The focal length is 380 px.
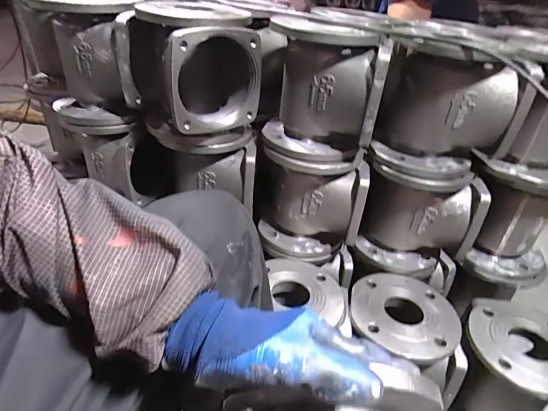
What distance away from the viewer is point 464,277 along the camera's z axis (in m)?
0.952

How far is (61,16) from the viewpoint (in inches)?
23.28

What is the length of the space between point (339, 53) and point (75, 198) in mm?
413

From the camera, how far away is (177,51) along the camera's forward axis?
51.9 cm

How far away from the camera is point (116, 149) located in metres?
0.701

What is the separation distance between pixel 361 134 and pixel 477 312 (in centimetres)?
35.5

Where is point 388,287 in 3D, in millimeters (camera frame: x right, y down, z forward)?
(204, 146, 678)

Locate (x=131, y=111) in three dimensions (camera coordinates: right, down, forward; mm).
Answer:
(-248, -163, 664)

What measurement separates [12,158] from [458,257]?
0.676 m

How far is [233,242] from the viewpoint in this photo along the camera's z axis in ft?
1.160

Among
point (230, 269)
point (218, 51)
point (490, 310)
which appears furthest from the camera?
point (490, 310)

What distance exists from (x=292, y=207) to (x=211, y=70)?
274mm

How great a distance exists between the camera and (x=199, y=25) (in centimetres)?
50.1

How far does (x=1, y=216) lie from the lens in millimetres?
258

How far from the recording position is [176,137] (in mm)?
635

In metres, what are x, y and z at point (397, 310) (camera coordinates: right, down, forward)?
(0.211, 0.180, 0.654)

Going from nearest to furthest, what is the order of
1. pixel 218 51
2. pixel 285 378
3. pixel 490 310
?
pixel 285 378, pixel 218 51, pixel 490 310

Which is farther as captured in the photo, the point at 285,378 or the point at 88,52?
the point at 88,52

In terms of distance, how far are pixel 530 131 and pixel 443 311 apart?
31.4 cm

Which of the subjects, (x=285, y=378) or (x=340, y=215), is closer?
(x=285, y=378)

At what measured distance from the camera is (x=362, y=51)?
21.45 inches

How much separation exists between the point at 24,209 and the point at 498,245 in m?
0.764
